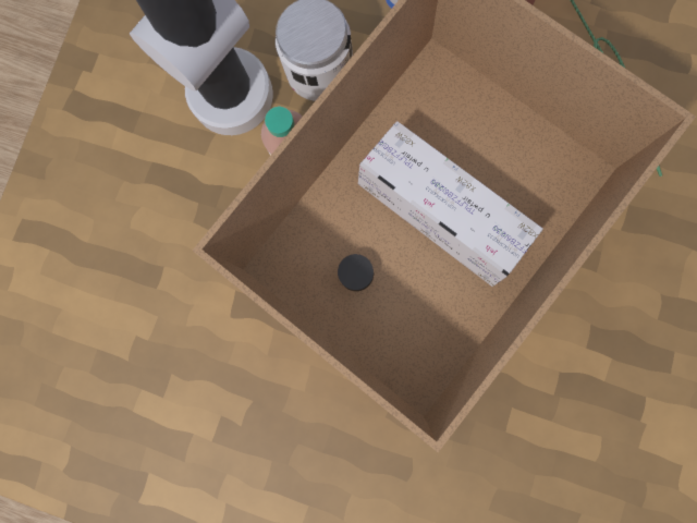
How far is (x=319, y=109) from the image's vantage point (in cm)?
57.7

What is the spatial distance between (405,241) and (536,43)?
26.5 centimetres

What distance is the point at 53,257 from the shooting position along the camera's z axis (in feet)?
2.45

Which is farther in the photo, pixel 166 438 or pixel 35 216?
pixel 35 216

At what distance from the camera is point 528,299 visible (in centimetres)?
61.6

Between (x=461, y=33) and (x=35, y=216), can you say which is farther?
(x=35, y=216)

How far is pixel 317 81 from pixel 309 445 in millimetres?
438

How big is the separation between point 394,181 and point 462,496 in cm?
37.7

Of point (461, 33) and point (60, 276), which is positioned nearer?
point (461, 33)

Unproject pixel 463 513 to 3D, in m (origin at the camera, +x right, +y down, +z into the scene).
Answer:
(0.135, 0.296, 0.674)

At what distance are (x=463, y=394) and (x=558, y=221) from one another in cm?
27.2

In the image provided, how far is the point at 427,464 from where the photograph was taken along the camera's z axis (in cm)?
68.3

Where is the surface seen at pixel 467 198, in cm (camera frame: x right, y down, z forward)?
(13.6, -7.1, 65.4)

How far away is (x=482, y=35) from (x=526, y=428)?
1.518 ft

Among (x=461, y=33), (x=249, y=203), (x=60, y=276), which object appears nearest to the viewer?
(x=249, y=203)

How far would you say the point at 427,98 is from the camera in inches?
29.11

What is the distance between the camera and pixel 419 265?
712mm

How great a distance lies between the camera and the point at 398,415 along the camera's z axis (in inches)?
20.78

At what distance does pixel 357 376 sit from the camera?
542 mm

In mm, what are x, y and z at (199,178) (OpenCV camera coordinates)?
(-193, -108, 747)

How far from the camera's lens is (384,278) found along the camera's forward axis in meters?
0.71

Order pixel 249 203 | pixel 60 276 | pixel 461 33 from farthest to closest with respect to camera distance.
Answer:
pixel 60 276, pixel 461 33, pixel 249 203

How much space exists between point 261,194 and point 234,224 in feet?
0.14
